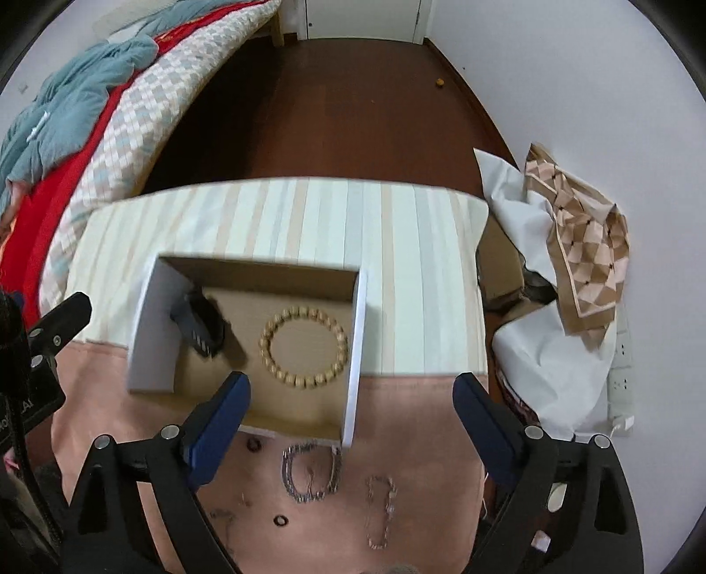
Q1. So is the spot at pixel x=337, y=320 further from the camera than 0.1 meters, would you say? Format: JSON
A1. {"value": true}

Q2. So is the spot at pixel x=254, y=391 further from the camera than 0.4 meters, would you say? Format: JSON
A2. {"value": false}

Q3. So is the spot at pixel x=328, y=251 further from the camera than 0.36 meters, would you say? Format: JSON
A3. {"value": false}

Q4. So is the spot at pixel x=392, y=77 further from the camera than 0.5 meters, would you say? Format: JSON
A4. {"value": true}

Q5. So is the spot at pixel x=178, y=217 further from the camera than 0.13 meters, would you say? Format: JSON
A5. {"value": true}

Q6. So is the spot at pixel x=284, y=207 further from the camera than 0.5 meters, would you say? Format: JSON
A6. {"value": false}

